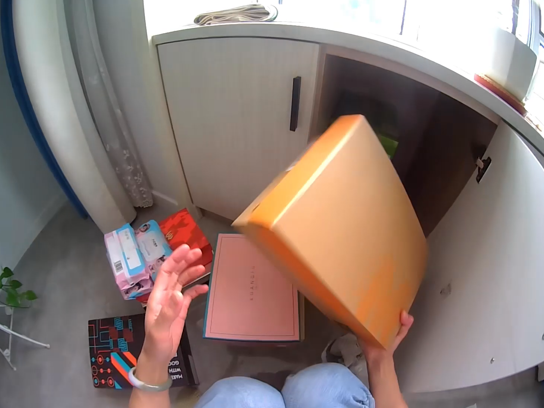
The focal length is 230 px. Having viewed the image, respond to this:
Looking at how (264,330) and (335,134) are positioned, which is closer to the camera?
(335,134)

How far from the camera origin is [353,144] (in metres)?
0.283

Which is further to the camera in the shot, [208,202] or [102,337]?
[208,202]

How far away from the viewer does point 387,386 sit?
288mm

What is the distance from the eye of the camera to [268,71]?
1.335 feet

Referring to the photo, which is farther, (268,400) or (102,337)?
(102,337)

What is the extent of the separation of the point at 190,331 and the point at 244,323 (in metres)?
0.296

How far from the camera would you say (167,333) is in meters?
0.209

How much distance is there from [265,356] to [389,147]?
1.185m

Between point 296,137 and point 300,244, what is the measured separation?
308 millimetres

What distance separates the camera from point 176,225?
0.642m

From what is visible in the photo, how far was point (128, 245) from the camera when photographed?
1.694 feet

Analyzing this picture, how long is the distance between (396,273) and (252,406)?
0.963ft

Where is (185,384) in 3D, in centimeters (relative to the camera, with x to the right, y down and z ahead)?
(-22.3, 47.1, 42.9)

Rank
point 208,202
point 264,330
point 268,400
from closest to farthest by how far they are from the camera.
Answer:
1. point 268,400
2. point 264,330
3. point 208,202

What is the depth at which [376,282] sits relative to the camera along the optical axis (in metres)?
0.295

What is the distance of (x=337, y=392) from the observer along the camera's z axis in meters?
0.227

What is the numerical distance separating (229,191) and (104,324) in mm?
586

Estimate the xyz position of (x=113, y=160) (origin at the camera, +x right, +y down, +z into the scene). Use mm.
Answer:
(-581, -168, 688)

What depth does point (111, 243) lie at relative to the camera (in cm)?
51.0

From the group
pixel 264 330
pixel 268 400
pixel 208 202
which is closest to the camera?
pixel 268 400

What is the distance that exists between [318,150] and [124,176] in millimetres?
780

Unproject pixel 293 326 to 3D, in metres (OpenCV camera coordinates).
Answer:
(0.049, 0.266, 0.446)
